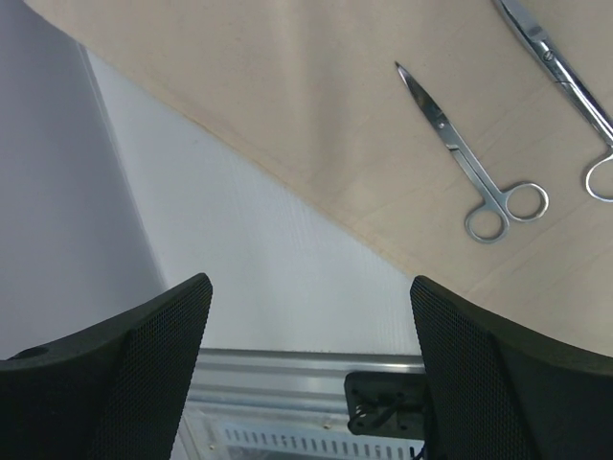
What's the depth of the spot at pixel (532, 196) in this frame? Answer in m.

~0.240 meters

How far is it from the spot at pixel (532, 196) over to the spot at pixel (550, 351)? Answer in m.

~0.195 meters

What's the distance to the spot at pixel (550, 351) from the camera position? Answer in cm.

~7.5 centimeters

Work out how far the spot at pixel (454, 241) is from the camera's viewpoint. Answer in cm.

~26.4 centimeters

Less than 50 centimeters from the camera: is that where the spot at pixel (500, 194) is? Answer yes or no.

yes

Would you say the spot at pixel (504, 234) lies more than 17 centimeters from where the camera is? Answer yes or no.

yes

